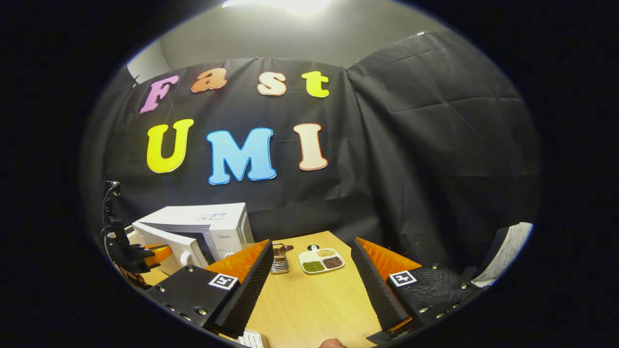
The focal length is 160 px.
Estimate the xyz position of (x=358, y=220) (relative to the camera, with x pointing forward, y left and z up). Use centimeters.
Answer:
(85.6, -28.2, -29.0)

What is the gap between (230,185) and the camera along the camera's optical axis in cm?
68.5

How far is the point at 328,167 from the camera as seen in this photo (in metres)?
0.860

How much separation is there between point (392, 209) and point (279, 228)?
0.635 meters

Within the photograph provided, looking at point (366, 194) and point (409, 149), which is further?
point (366, 194)

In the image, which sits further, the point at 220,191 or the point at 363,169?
the point at 363,169

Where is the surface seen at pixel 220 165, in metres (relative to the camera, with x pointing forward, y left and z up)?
(0.670, 0.447, 0.067)

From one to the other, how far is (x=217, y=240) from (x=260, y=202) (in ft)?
1.339

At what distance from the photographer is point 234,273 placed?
7.6 cm

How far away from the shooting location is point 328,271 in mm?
426

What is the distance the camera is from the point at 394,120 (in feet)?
2.400

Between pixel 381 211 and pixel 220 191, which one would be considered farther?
pixel 381 211

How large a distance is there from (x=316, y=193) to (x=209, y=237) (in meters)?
0.591

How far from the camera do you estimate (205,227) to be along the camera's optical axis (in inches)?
13.07

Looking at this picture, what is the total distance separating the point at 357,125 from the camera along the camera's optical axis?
91.1 centimetres

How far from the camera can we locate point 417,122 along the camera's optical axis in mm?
621

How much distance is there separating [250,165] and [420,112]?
93.2 centimetres
